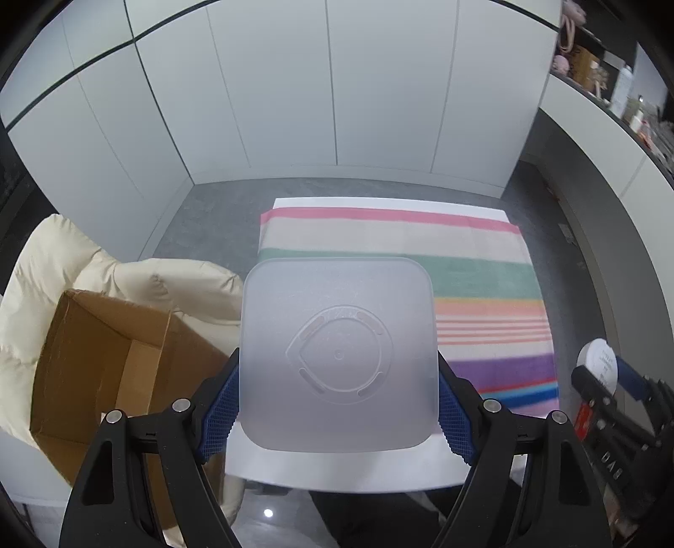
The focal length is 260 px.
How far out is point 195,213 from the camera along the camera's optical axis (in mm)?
1209

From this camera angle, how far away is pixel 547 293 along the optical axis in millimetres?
872

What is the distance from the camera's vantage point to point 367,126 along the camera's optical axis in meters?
0.966

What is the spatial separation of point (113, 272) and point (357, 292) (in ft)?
1.856

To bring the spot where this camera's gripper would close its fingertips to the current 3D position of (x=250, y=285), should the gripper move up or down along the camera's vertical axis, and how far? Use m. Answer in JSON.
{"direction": "up", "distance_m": 0.035}

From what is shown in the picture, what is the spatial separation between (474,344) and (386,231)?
0.261 metres

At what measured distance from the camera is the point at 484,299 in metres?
0.400

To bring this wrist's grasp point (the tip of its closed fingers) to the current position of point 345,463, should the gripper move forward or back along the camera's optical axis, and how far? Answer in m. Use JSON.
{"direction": "forward", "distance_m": 0.164}

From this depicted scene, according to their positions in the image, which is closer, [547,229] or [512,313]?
[512,313]

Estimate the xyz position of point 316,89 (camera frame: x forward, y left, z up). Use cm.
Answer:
(82.8, 7.8, 79.7)

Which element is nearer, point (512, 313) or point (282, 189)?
point (512, 313)

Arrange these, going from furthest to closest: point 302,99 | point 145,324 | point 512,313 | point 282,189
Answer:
point 282,189
point 302,99
point 512,313
point 145,324

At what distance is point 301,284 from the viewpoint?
0.338ft

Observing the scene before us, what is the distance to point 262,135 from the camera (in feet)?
3.448

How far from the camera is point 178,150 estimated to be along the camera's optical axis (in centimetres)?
110.5

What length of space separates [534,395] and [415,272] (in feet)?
1.345

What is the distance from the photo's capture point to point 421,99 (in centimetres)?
80.6

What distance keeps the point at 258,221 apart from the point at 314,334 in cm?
113.8

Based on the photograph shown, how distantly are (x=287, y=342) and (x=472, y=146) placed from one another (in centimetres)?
125.2

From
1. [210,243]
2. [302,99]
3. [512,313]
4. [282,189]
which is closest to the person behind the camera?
[512,313]

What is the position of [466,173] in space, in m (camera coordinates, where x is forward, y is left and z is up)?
(1.084, -0.654, 0.561)

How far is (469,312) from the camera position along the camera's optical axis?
39.2cm

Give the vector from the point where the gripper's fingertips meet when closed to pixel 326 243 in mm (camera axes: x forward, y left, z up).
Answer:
(343, 16, 114)

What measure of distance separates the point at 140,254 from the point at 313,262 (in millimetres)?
1308

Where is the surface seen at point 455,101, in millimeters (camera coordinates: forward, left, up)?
(773, -491, 751)

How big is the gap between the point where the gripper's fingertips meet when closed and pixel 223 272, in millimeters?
321

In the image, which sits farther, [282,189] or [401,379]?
[282,189]
